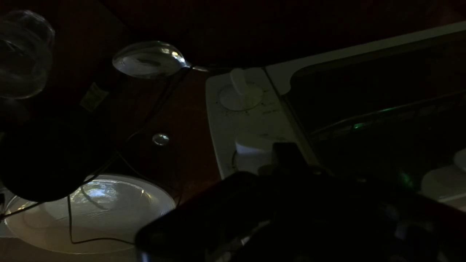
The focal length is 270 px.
What's your best estimate of how long the spoon is (cm)? Answer: 6.4
How do the higher knob and the spoon compare, which is closer to the camera? Answer: higher knob
Range to the plate (cm)? Answer: 43.9
